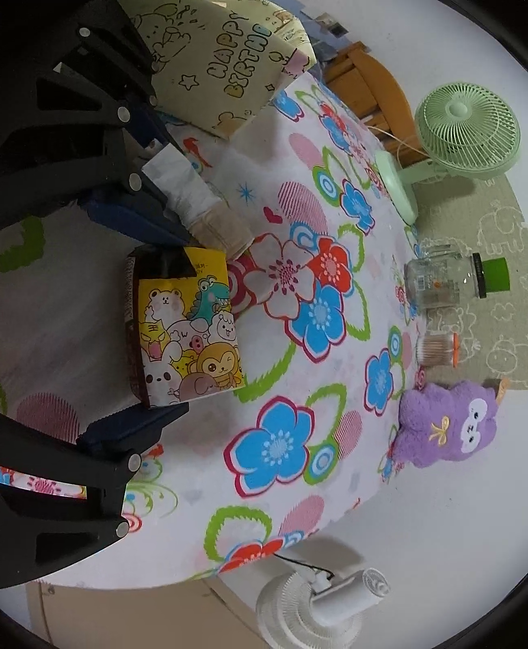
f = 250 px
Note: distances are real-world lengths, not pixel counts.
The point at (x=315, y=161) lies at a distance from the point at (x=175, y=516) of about thirty-five centimetres.
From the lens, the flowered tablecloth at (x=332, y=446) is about twenty-one centimetres away.
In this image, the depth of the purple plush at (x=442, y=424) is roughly twenty-six centimetres.
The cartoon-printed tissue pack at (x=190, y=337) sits eleven centimetres from the camera.
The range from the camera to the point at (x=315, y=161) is twenty-three centimetres.
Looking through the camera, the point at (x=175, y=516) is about twelve centimetres away.
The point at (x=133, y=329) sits ten centimetres from the camera.
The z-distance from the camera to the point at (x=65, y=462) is four centimetres.
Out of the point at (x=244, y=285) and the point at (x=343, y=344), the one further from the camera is the point at (x=343, y=344).
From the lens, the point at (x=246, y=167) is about seventeen centimetres away.
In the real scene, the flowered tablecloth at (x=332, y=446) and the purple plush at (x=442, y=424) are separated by twenty-one centimetres, point to point.
